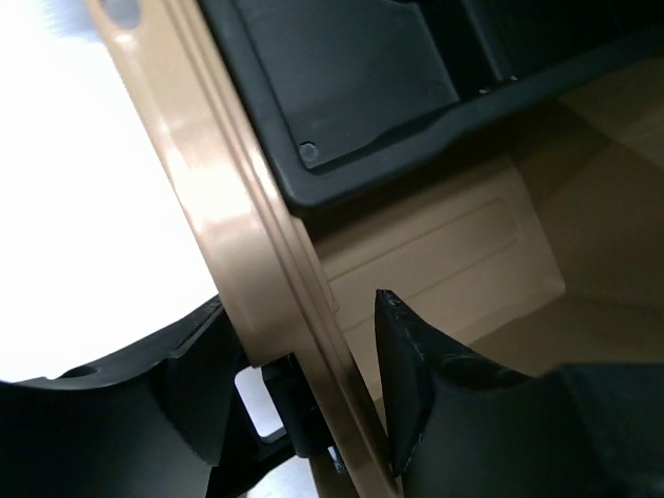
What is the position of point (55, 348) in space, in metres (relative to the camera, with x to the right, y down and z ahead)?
(-0.173, 0.062, 0.251)

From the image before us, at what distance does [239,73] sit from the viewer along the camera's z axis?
11.7 cm

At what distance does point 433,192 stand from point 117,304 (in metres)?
0.220

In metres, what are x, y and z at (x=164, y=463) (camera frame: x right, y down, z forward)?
(-0.031, 0.040, 0.076)

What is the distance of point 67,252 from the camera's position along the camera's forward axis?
0.255m

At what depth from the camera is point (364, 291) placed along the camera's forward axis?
0.893 ft

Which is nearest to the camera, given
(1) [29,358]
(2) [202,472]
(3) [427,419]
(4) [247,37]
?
(3) [427,419]

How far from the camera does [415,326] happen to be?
0.344 ft

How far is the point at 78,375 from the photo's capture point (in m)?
0.072

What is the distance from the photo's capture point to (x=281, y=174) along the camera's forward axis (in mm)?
118

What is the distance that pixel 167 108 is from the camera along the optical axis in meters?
0.107

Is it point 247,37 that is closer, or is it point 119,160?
point 247,37

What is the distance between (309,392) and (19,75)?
10.76 inches

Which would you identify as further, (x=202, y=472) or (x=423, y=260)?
(x=423, y=260)

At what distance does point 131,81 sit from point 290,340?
80mm

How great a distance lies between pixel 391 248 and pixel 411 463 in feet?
0.662

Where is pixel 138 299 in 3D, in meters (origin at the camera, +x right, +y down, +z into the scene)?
(-0.125, 0.033, 0.263)

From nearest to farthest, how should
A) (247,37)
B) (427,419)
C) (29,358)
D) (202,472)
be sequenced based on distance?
(427,419)
(202,472)
(247,37)
(29,358)

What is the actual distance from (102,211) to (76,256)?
0.107 ft

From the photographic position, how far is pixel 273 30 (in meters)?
0.128

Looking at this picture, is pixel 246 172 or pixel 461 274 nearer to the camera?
pixel 246 172

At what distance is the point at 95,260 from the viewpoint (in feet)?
0.847

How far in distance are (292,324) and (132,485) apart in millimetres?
55
